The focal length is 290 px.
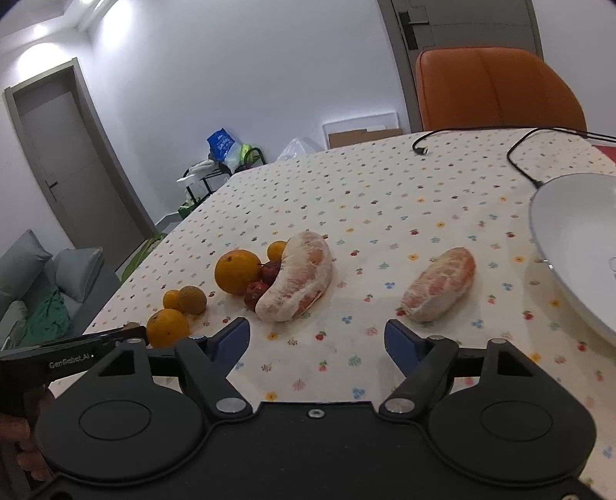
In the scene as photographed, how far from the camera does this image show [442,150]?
1.215ft

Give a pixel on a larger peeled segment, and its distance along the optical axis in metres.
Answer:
[298, 283], 0.210 metres

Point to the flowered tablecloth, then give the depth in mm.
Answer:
(347,200), 328 mm

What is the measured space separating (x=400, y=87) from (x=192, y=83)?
1371 mm

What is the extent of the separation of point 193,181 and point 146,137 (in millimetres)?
750

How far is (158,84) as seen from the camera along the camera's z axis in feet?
5.418

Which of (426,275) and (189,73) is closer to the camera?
(426,275)

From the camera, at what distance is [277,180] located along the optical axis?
0.458m

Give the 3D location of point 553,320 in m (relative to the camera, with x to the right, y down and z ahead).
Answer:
(0.150, 0.041, 0.133)

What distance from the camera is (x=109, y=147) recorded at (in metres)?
1.955

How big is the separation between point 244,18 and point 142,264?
1.690 meters

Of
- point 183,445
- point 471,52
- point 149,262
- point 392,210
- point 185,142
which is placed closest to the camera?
point 183,445

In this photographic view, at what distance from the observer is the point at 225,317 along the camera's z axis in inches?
9.15

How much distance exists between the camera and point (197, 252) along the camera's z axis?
13.49 inches

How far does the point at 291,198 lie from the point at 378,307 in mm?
230

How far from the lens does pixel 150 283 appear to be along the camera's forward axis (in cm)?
32.1

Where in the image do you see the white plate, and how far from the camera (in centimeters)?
(558, 246), 15.6 centimeters

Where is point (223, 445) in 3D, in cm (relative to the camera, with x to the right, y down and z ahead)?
(-1.7, 3.6, 4.3)

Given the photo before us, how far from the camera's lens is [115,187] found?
2162 mm

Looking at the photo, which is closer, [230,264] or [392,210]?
[230,264]
